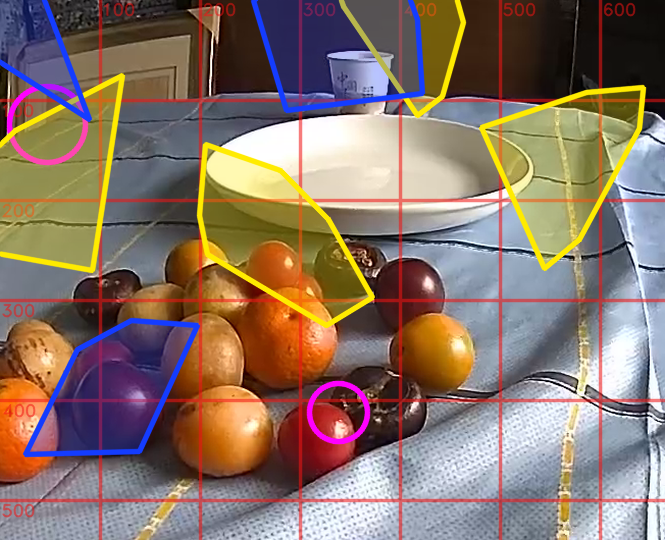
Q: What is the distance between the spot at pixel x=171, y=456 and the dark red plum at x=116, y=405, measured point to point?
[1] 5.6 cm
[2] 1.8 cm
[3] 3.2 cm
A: 3
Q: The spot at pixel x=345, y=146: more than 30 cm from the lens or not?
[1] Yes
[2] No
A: 1
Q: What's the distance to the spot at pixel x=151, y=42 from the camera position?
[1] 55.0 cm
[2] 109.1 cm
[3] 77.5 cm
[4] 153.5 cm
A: 4
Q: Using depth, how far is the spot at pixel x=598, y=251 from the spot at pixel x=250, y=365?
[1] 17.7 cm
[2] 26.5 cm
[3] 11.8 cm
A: 2
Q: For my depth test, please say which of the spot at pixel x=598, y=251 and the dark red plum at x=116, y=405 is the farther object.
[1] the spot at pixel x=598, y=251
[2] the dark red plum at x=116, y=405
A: 1
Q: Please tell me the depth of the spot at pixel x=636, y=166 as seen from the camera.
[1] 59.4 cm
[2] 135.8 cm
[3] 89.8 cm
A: 1
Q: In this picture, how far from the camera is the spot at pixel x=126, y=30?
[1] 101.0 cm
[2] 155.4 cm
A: 2
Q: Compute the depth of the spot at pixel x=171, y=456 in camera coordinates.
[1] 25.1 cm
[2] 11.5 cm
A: 1
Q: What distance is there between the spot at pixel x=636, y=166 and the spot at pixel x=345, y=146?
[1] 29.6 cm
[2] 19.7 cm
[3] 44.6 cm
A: 1
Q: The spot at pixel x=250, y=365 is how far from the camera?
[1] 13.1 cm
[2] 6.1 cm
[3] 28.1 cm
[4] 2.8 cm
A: 3
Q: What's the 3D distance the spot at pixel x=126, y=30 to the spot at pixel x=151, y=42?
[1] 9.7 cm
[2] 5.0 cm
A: 1
